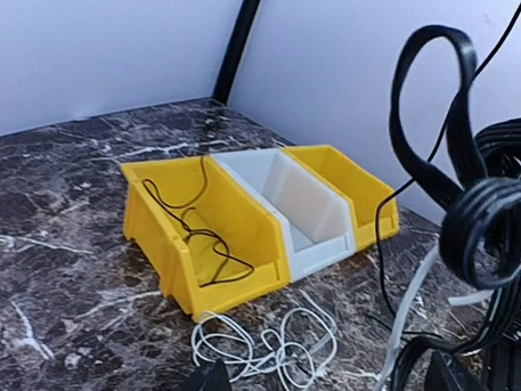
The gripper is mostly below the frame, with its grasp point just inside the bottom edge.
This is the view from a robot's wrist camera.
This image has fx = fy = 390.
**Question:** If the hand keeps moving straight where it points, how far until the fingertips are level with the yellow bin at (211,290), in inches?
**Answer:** About 8 in.

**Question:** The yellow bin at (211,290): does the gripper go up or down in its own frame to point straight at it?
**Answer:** Down.

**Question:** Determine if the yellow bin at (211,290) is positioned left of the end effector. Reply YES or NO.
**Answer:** YES.

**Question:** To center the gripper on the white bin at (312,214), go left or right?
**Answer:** Left.

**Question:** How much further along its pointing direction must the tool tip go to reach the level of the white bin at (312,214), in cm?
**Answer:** About 39 cm.

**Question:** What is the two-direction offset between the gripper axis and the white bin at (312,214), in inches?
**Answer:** 1 in to the left and 7 in down.

